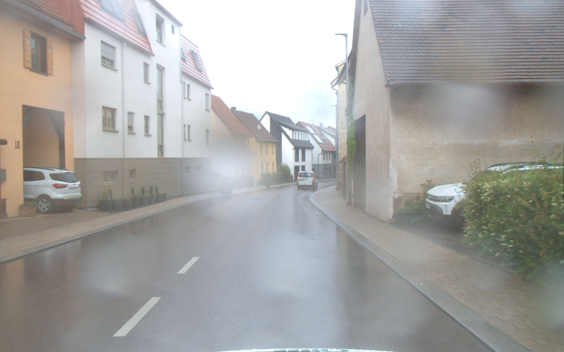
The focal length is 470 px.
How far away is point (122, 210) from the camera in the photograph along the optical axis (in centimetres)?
2093

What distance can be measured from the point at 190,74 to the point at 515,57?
24.2 meters

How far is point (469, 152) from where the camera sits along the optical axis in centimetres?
1414

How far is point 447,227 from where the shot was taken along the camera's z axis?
12921mm

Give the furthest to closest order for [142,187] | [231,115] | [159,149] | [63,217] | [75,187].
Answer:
1. [231,115]
2. [159,149]
3. [142,187]
4. [75,187]
5. [63,217]

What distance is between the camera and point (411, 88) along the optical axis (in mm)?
14593

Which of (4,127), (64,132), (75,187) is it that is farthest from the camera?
(64,132)

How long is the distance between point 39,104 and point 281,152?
61839 millimetres

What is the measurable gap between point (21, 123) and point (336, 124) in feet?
115

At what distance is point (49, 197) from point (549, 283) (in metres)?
17.1

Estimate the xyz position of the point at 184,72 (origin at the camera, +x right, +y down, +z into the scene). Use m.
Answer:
(-7.06, -6.62, 32.77)

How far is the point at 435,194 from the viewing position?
42.4 feet

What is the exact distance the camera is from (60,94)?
63.5 ft

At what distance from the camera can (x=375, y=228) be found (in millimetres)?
13316

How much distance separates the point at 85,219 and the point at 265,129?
5339cm

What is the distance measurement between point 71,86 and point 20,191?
211 inches

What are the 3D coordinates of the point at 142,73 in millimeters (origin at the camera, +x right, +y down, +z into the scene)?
(-7949, -5253, 26164)

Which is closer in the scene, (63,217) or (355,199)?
(63,217)

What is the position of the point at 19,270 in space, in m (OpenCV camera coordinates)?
(-9.28, 3.21, 16.49)

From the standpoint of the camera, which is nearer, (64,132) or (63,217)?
(63,217)

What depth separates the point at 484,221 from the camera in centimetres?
792

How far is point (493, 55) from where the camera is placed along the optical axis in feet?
48.4

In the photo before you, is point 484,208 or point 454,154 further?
point 454,154
